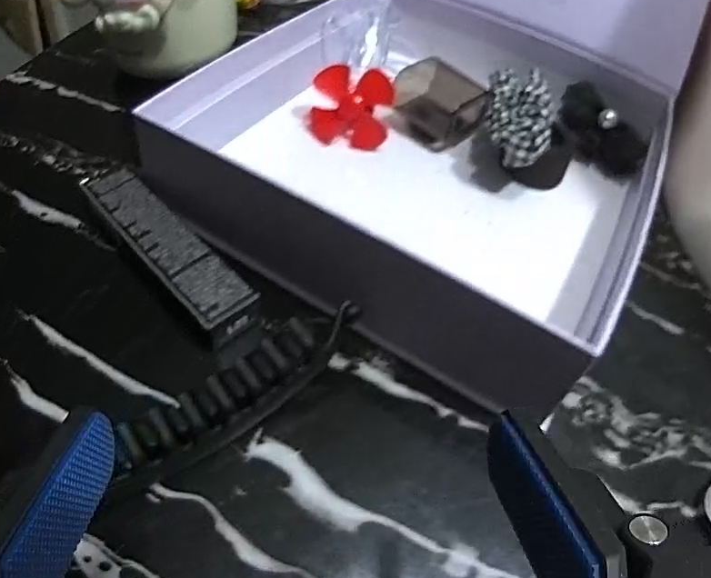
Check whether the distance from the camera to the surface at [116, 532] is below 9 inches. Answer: Yes.
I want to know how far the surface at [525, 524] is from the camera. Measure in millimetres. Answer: That's 98 millimetres.
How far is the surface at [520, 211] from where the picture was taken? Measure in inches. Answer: Roughly 12 inches from the viewpoint.
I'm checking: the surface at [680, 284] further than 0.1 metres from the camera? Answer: Yes.
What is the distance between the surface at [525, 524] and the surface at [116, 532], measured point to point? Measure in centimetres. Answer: It comes to 15 centimetres.
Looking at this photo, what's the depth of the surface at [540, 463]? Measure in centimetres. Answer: I'd say 10 centimetres.
